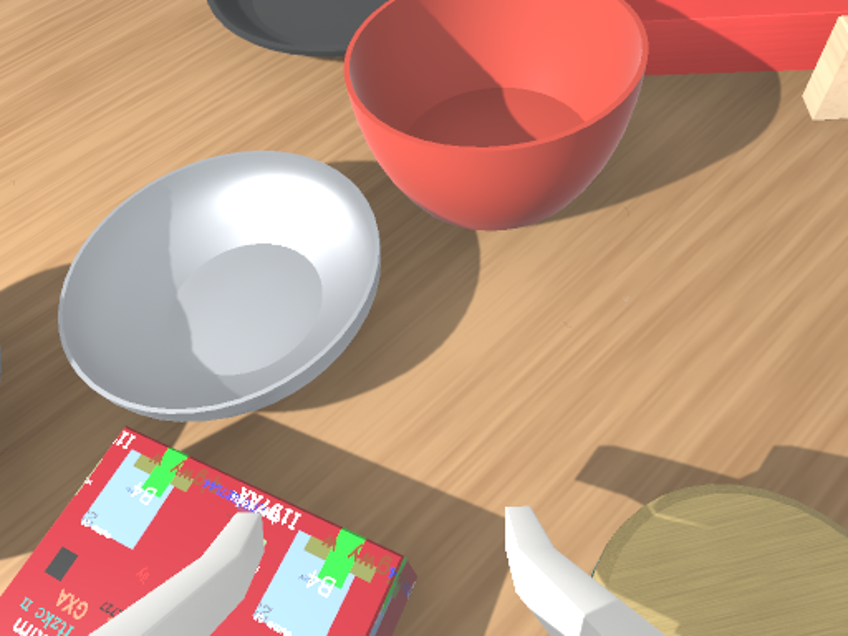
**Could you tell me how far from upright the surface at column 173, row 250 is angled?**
Approx. 62 degrees.

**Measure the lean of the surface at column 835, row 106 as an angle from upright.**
Approx. 0 degrees.

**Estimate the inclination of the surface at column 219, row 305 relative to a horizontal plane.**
Approx. 0 degrees.

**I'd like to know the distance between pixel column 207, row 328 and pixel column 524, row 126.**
Approx. 18cm.

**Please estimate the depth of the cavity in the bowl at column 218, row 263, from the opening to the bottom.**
Approx. 3cm.

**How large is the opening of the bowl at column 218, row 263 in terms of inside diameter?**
Approx. 13cm.

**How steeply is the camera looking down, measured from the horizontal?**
Approx. 56 degrees.

